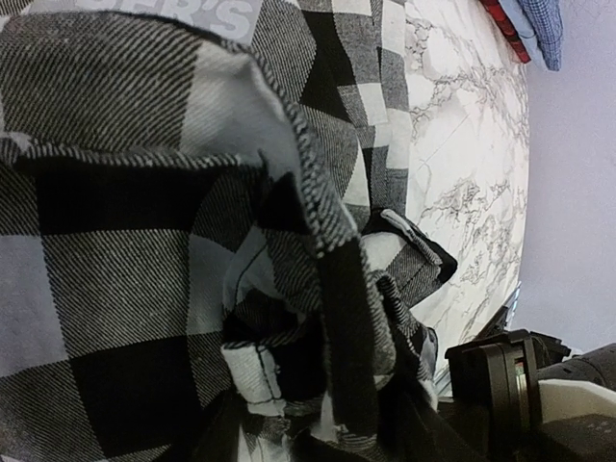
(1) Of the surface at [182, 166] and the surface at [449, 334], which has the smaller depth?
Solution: surface at [182, 166]
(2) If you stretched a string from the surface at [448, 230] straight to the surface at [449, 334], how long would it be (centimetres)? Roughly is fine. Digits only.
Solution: 13
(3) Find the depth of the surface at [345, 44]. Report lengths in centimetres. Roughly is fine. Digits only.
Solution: 14
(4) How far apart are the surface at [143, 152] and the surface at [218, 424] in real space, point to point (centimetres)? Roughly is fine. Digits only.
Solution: 7
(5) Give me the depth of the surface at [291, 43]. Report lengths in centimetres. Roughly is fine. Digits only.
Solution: 10
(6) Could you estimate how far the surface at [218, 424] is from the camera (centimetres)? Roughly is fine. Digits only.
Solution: 7
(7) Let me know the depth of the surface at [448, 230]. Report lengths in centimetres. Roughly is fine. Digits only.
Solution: 28
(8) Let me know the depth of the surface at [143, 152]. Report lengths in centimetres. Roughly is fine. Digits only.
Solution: 7
